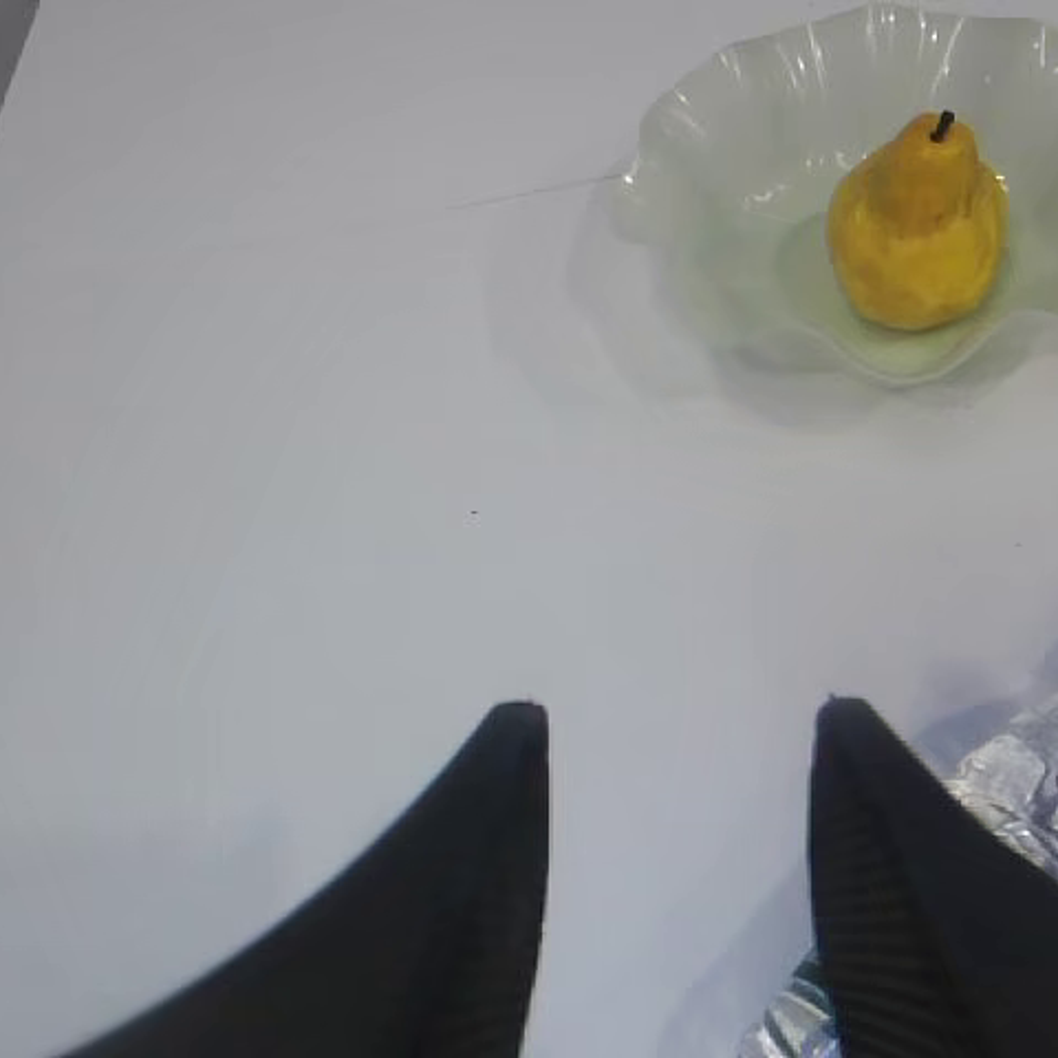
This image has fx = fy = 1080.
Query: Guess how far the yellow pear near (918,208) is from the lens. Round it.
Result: About 39 centimeters.
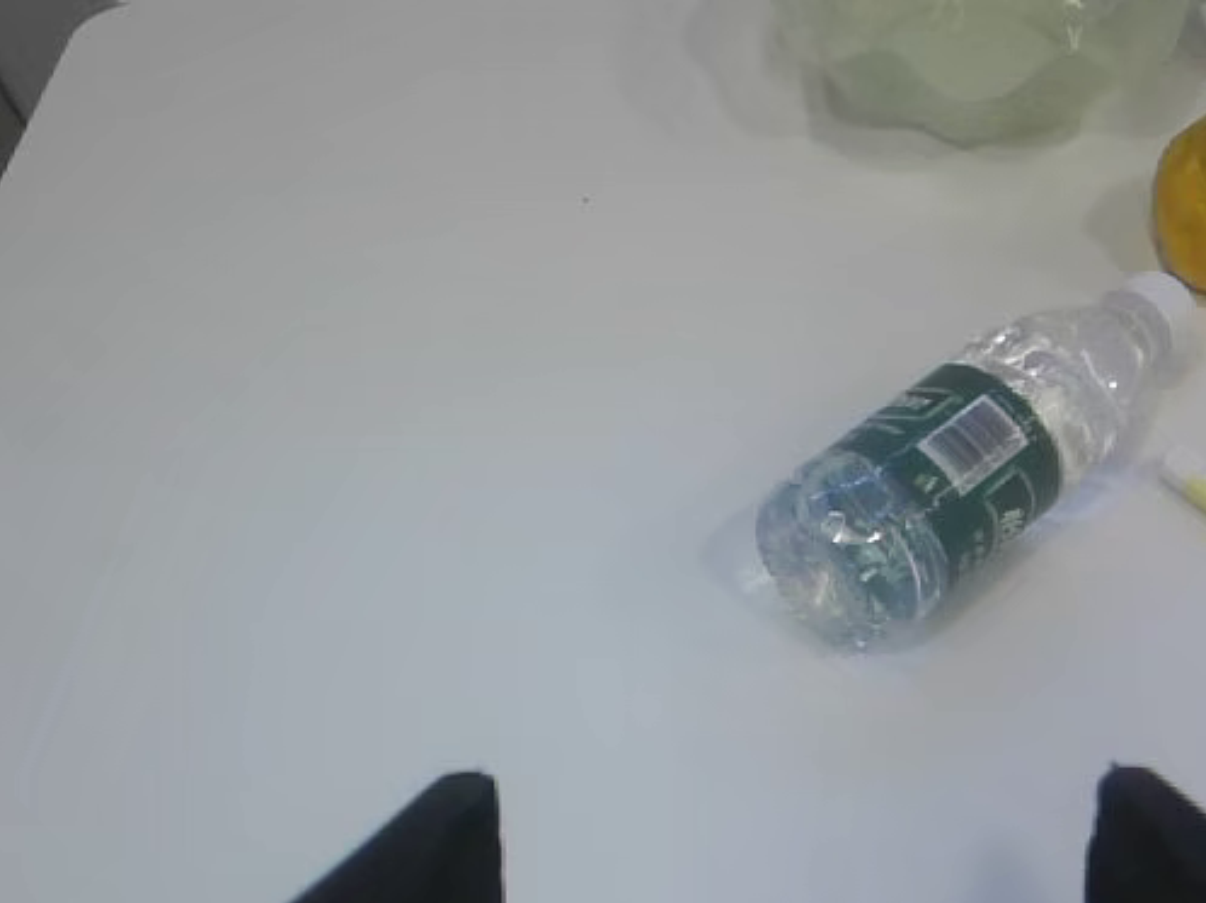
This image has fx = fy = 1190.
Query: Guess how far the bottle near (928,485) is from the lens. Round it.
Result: About 35 centimeters.
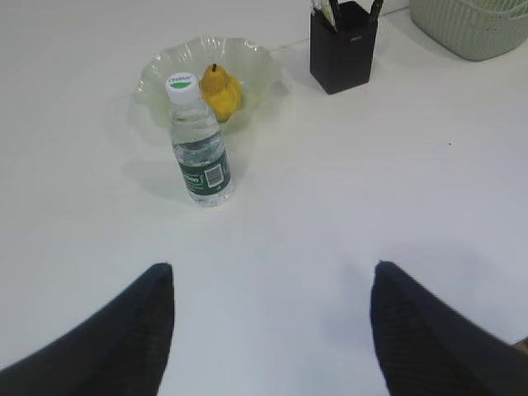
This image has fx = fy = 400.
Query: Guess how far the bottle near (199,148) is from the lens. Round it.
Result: About 44 centimeters.
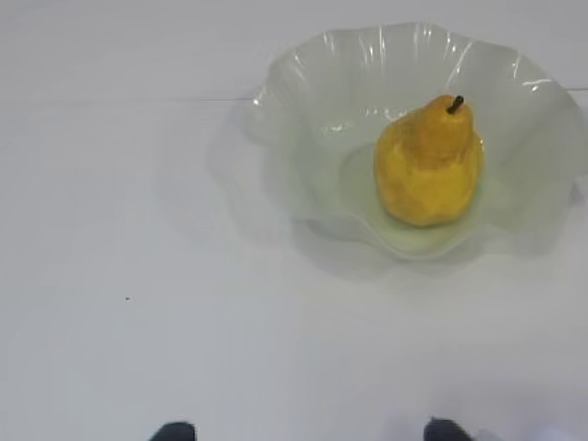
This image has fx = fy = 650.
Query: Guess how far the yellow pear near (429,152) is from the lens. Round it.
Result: About 38 centimeters.
